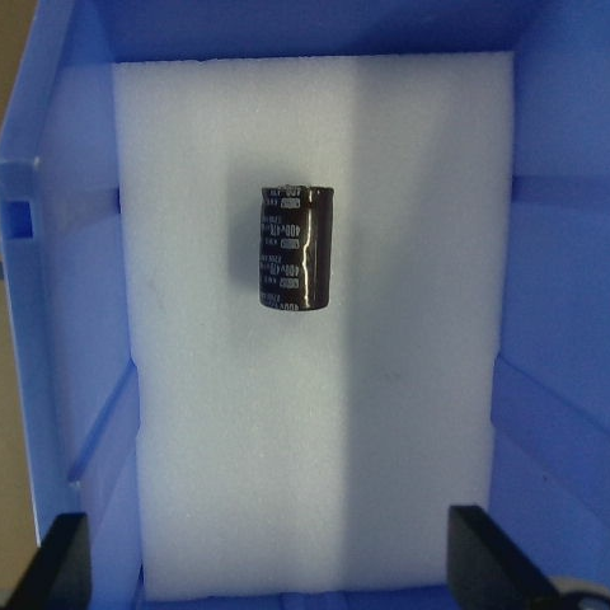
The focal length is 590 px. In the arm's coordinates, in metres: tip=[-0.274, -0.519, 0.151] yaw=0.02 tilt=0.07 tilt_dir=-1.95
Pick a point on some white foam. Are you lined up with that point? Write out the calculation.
White foam: pixel (319, 445)
Spot straight below the gripper: (252, 378)
Error right in the image ≈ 0.034 m
Error up in the image ≈ -0.037 m
Image right, in the arm's axes = (cos(yaw), sin(yaw)) = (cos(0.02), sin(0.02)) = (1.000, 0.020)
Image up, in the arm's axes = (-sin(yaw), cos(yaw)) = (-0.020, 1.000)
Move = error right * image right + error up * image up = 0.034 * (1.000, 0.020) + (-0.037) * (-0.020, 1.000) = (0.035, -0.036) m
Target = tip + move = (-0.274, -0.519) + (0.035, -0.036) = (-0.239, -0.555) m
Distance to move = sqrt(0.035^2 + (-0.036)^2) = 0.050 m
Lined up (within 0.02 m)? 0.050 >= 0.02, so no
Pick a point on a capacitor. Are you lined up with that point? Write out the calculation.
Capacitor: pixel (294, 248)
Spot straight below the gripper: (252, 378)
Error right in the image ≈ 0.016 m
Error up in the image ≈ 0.068 m
Image right, in the arm's axes = (cos(yaw), sin(yaw)) = (cos(0.02), sin(0.02)) = (1.000, 0.020)
Image up, in the arm's axes = (-sin(yaw), cos(yaw)) = (-0.020, 1.000)
Move = error right * image right + error up * image up = 0.016 * (1.000, 0.020) + 0.068 * (-0.020, 1.000) = (0.015, 0.068) m
Target = tip + move = (-0.274, -0.519) + (0.015, 0.068) = (-0.259, -0.451) m
Distance to move = sqrt(0.015^2 + 0.068^2) = 0.070 m
Lined up (within 0.02 m)? 0.070 >= 0.02, so no
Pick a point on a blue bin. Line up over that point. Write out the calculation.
Blue bin: pixel (561, 189)
Spot straight below the gripper: (252, 378)
Error right in the image ≈ 0.126 m
Error up in the image ≈ 0.091 m
Image right, in the arm's axes = (cos(yaw), sin(yaw)) = (cos(0.02), sin(0.02)) = (1.000, 0.020)
Image up, in the arm's axes = (-sin(yaw), cos(yaw)) = (-0.020, 1.000)
Move = error right * image right + error up * image up = 0.126 * (1.000, 0.020) + 0.091 * (-0.020, 1.000) = (0.124, 0.094) m
Target = tip + move = (-0.274, -0.519) + (0.124, 0.094) = (-0.150, -0.425) m
Distance to move = sqrt(0.124^2 + 0.094^2) = 0.156 m
Lined up before moving (within 0.02 m)? 0.156 >= 0.02, so no
